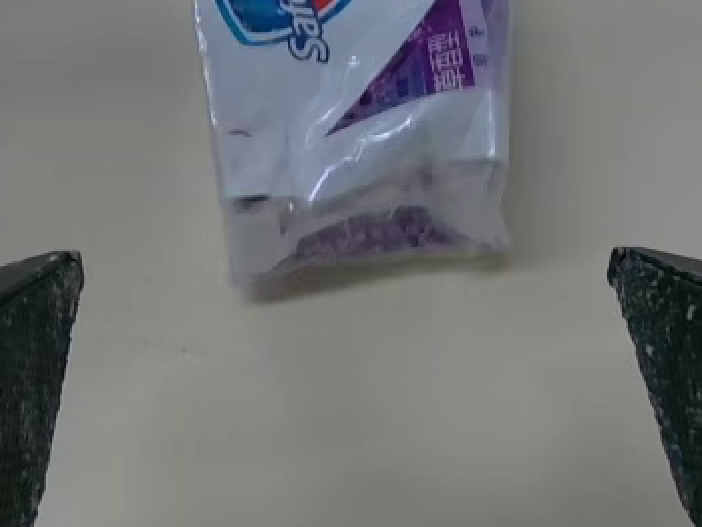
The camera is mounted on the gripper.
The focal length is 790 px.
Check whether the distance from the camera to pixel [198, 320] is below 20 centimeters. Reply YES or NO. YES.
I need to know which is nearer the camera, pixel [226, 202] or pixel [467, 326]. It's pixel [226, 202].
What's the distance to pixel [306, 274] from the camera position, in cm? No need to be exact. 16 centimeters, roughly.
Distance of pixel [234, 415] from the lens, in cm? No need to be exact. Its depth is about 15 centimeters.
